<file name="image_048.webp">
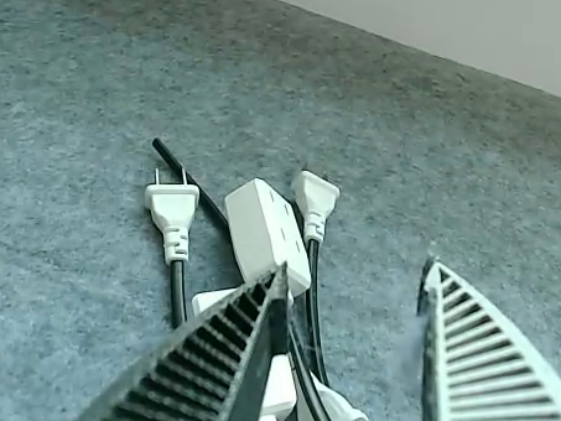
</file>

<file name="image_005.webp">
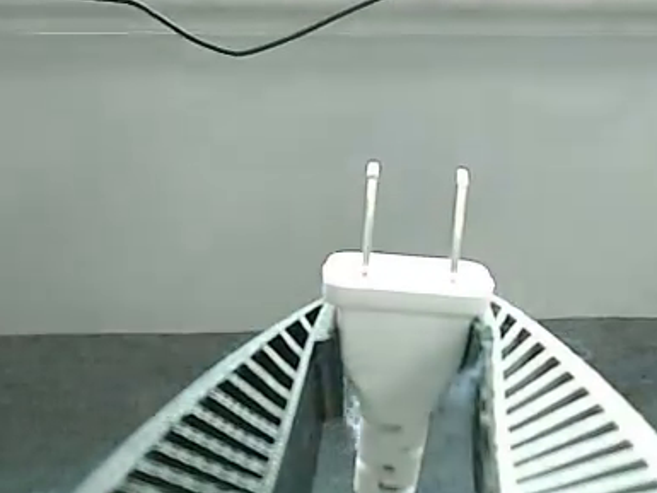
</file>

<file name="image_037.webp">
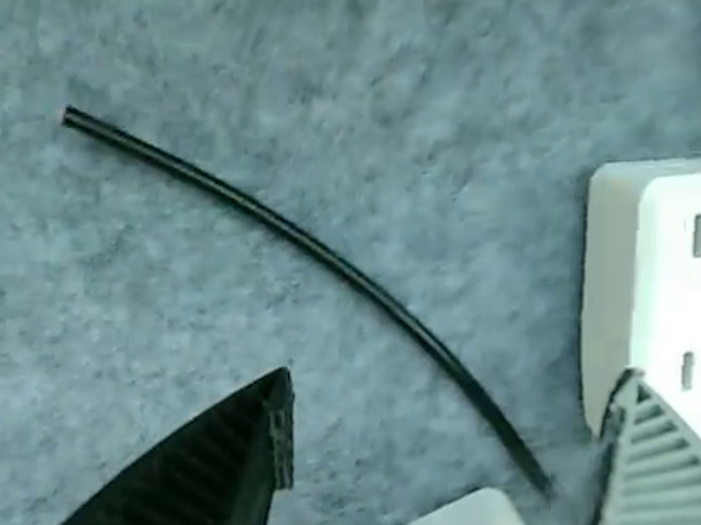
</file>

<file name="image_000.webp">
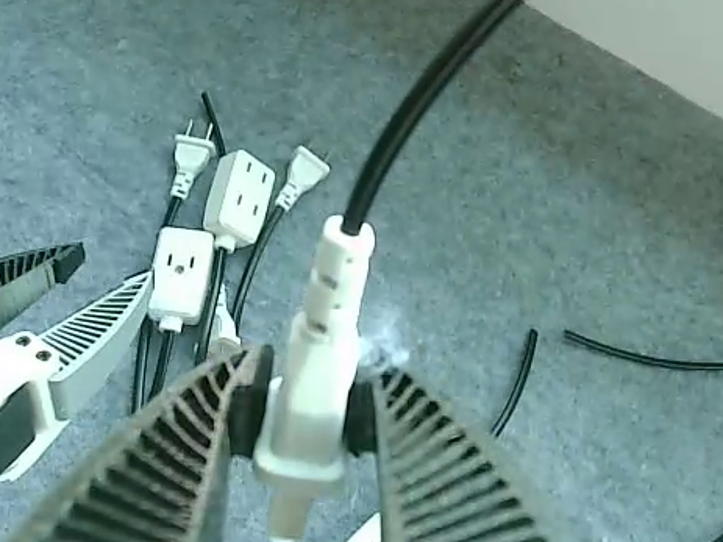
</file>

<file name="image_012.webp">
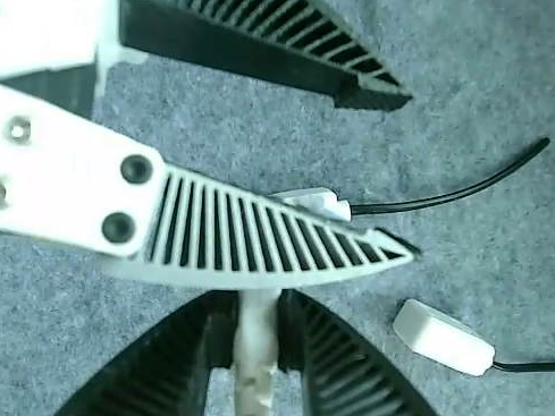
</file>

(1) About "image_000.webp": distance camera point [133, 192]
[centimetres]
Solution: About 41.4 centimetres from the camera.
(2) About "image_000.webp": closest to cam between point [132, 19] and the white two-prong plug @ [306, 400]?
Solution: The white two-prong plug @ [306, 400] is the nearer one.
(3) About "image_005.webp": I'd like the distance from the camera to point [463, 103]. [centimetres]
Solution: Its depth is about 43.5 centimetres.
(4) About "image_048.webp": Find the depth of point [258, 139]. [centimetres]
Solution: The camera is 30.6 centimetres from point [258, 139].
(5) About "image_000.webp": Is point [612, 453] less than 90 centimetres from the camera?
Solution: Yes.
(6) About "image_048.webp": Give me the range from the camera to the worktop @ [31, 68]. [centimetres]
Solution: About 30.3 centimetres from the camera.
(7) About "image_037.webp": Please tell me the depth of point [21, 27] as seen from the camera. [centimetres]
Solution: 13.1 centimetres, roughly.
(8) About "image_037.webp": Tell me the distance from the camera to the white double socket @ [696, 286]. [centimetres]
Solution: I'd estimate 13.0 centimetres.
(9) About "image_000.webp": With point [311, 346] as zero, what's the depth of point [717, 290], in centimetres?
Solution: That's about 30.7 centimetres.
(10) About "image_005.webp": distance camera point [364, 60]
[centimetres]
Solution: The camera is 41.6 centimetres from point [364, 60].
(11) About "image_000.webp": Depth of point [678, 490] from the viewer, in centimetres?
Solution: Point [678, 490] sits about 37.1 centimetres away.
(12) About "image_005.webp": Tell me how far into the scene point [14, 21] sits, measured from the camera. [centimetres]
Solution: 37.7 centimetres, roughly.
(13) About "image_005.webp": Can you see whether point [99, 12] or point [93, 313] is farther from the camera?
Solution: Point [93, 313] is the farther one.
